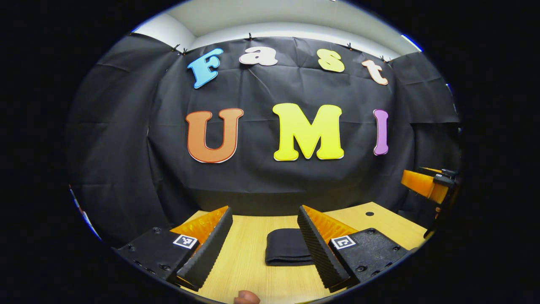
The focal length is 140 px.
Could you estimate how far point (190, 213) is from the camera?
It's roughly 66.0 centimeters from the lens.
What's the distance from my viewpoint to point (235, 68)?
Estimated at 62.4 centimeters.
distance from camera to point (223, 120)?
About 62.8 centimeters.
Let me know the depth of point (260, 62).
I'd estimate 61.5 centimeters.
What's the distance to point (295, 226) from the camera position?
Maybe 53.8 centimeters.
